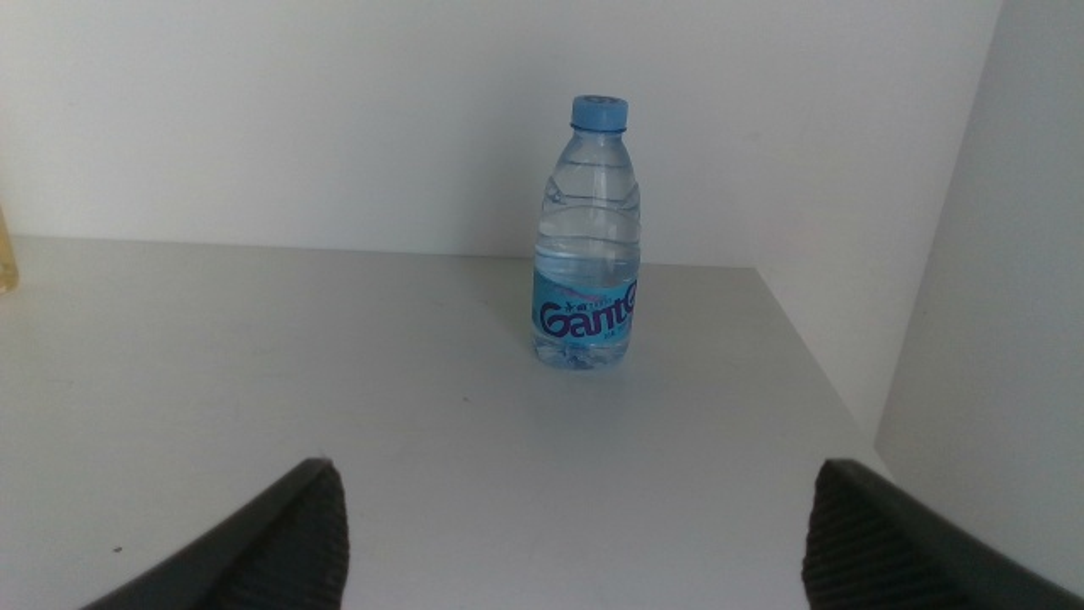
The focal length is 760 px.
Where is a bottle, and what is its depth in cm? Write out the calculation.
Position in the image: (588, 226)
Edges: (580, 369), (597, 95)
Size in pixels = sqrt((597 - 580)^2 + (369 - 95)^2) = 275 px
Real size ≈ 17.2 cm
Distance = focal length * real size / size in pixels = 760 * 17.2 / 275 = 47.5 cm
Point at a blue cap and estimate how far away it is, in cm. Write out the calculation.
Position in the image: (600, 112)
Edges: (573, 113), (627, 113)
Size in pixels = 627 - 573 = 54 px
Real size ≈ 3.3 cm
Distance = focal length * real size / size in pixels = 760 * 3.3 / 54 = 46.4 cm
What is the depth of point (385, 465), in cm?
40.5
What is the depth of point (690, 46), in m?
0.594
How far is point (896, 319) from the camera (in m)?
0.722
